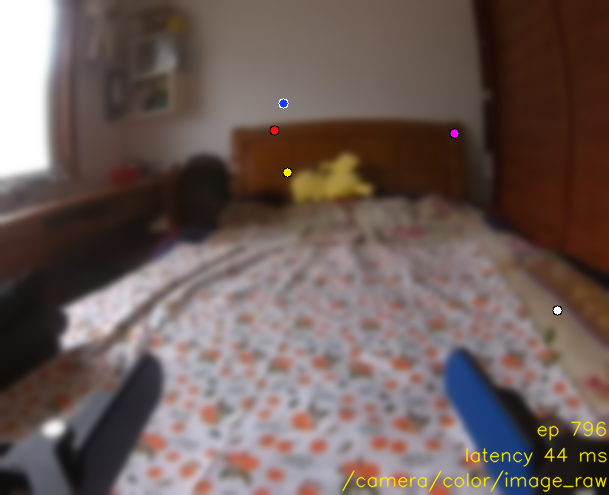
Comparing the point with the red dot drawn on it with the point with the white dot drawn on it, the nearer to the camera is the point with the white dot drawn on it.
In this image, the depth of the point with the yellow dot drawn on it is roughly two hundred fifteen centimetres.
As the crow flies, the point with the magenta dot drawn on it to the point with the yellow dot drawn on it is one hundred ten centimetres.
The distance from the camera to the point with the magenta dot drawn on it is one hundred ninety-nine centimetres.
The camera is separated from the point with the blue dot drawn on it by two hundred seventeen centimetres.
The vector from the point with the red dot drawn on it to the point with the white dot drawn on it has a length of one hundred ninety-five centimetres.
